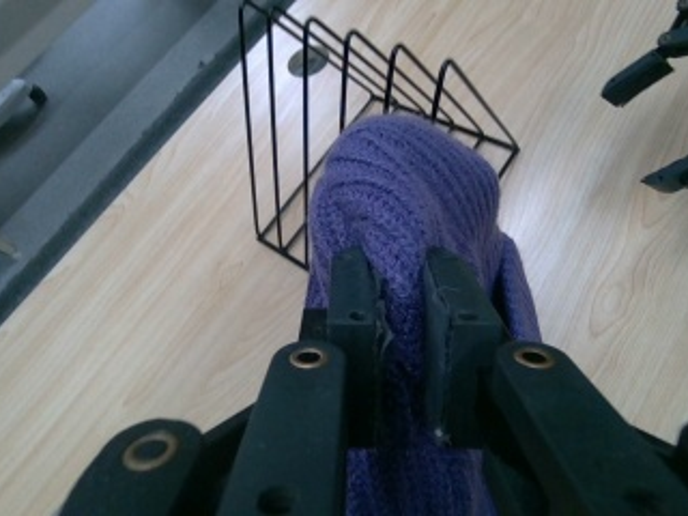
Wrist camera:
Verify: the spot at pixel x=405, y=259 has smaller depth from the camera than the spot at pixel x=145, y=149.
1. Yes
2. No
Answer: 1.
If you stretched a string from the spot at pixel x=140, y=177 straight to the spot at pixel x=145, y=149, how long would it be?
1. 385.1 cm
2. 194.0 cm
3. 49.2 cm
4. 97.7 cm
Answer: 4.
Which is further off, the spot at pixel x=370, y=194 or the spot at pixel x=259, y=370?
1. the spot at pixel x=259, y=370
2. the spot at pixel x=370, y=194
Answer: 1.
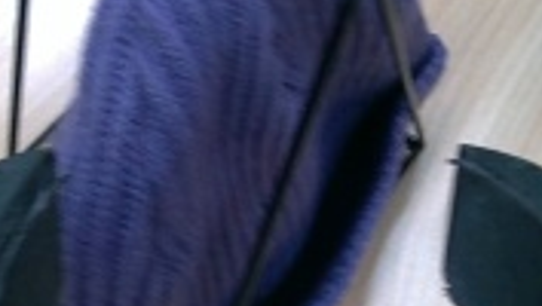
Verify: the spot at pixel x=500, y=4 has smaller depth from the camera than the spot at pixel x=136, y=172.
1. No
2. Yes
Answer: 1.
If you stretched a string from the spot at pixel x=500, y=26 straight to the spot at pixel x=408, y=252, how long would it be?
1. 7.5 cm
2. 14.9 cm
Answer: 2.
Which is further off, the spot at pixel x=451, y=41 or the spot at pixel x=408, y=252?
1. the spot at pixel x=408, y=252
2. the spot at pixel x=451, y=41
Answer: 2.
